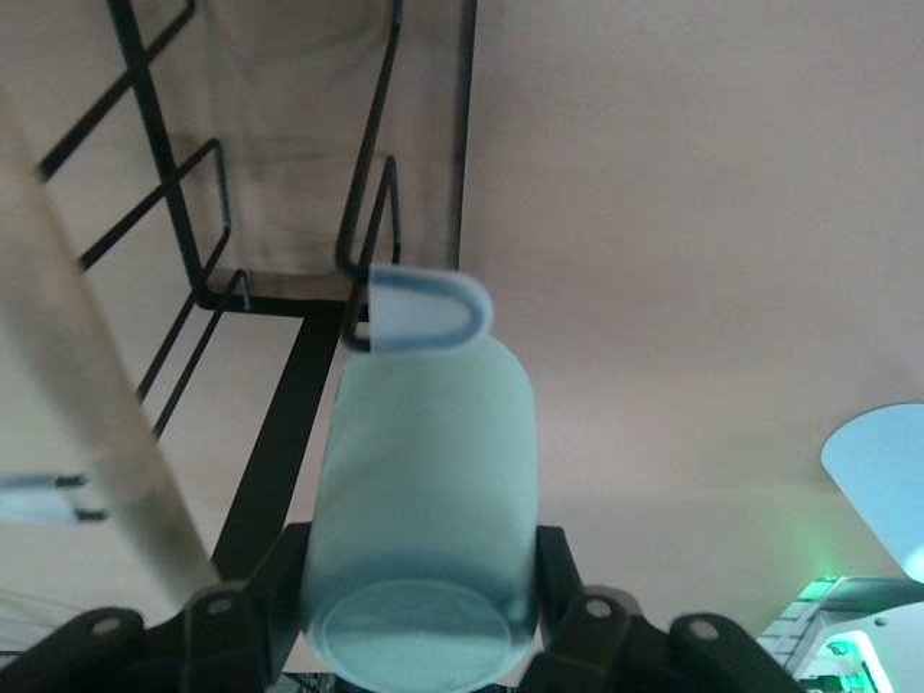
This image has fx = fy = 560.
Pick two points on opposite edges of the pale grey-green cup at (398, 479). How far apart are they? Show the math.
Real span ≈ 5.9 cm
Endpoints: (321, 479), (537, 479)
Span in the image = 537 - 321 = 216 px
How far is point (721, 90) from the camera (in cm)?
22.2
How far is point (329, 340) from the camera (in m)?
0.27
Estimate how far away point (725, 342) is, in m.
0.31
